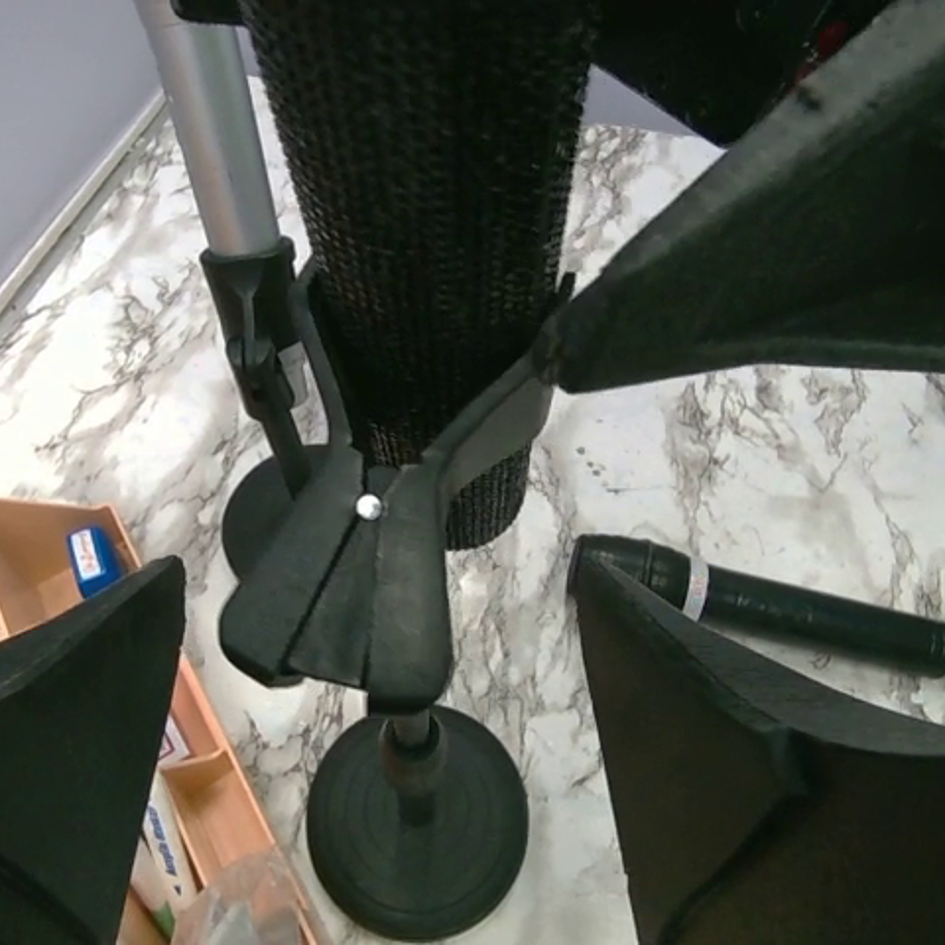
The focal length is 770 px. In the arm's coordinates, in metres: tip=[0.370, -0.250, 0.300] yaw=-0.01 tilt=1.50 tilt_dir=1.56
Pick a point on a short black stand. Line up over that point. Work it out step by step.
Short black stand: pixel (420, 821)
Where the gripper would land: (381, 579)
Error right in the picture ≈ -0.003 m
Error up in the picture ≈ 0.010 m, after correcting for the viewing angle (in raw pixels, the point is below the landing spot)
Picture right, in the arm's axes = (cos(yaw), sin(yaw)) = (cos(-0.01), sin(-0.01)) = (1.000, -0.010)
Picture up, in the arm's axes = (-sin(yaw), cos(yaw)) = (0.010, 1.000)
Move = error right × picture right + error up × picture up = -0.003 × (1.000, -0.010) + 0.010 × (0.010, 1.000) = (-0.003, 0.010) m
New position = tip + move = (0.370, -0.250) + (-0.003, 0.010) = (0.367, -0.240) m
Length of the move = √((-0.003)² + 0.010²) = 0.010 m
Lined up before the move (within 0.02 m)? 0.010 < 0.02, so yes
